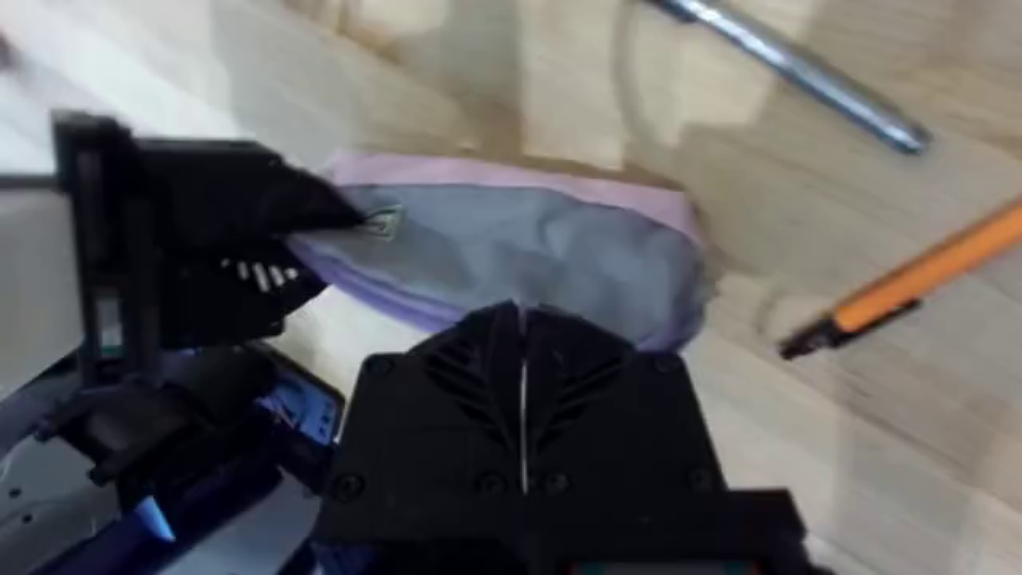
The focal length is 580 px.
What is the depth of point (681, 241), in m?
0.255
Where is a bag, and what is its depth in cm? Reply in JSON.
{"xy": [543, 240], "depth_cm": 25.4}
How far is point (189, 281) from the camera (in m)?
0.239
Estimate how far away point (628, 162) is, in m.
0.283
